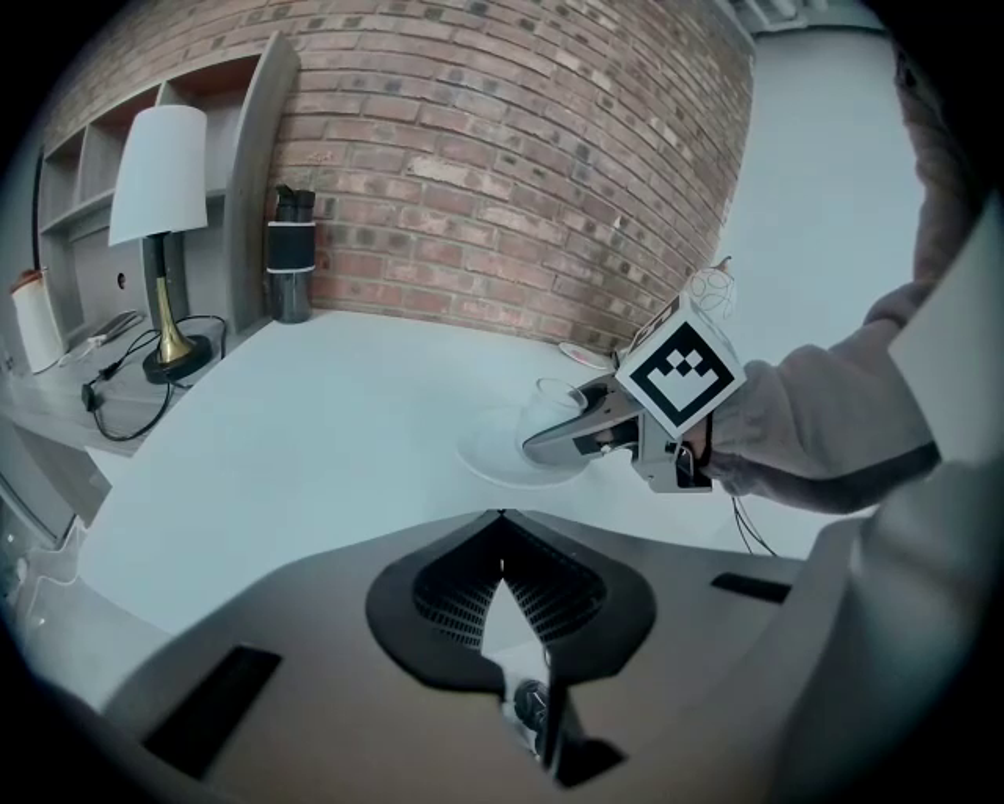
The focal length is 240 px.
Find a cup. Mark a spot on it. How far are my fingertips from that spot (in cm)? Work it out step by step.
Where the fingertips would meet: at (517, 508), depth ≈ 11.0 cm
Cup: at (556, 402), depth ≈ 21.4 cm
Ahead = object depth - fingertip depth = 21.4 - 11.0 = 10.4 cm
Right of the fingertips ≈ 4.3 cm
Down from the fingertips ≈ -5.0 cm
Distance = sqrt(ahead^2 + right^2 + down^2) = sqrt(10.4^2 + 4.3^2 + (-5.0)^2) = 12.3 cm
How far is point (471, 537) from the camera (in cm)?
7.7
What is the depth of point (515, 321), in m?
0.629
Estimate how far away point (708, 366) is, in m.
0.118
